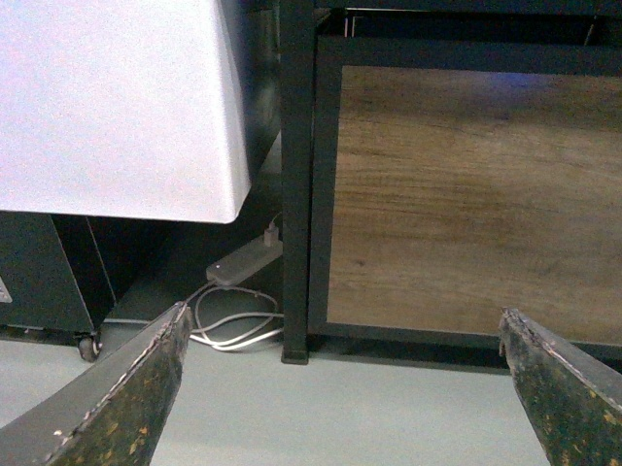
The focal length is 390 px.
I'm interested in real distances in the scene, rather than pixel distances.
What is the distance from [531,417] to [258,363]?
2.289ft

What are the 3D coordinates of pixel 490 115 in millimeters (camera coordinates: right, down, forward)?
(202, -137, 432)

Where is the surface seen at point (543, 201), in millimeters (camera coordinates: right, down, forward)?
(292, -45, 480)

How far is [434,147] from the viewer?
0.458 m

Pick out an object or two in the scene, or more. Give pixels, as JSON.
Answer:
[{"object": "pale floor", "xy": [340, 408]}, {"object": "looped white cable", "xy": [233, 330]}, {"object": "power strip", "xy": [243, 262]}]

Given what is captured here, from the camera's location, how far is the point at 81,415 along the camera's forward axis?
0.062 metres

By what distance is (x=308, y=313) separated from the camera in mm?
644

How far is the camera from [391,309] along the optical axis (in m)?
0.612

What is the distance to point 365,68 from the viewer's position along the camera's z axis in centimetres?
42.2

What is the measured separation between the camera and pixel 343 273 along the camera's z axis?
582 mm

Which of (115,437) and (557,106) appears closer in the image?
(115,437)

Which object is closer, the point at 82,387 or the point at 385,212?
the point at 82,387

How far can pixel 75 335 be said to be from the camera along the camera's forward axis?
0.750 metres

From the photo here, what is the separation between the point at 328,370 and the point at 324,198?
1.209ft

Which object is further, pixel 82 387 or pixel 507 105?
pixel 507 105

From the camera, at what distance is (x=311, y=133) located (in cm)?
47.2

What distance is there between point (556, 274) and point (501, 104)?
264 millimetres

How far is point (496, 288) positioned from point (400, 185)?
222mm
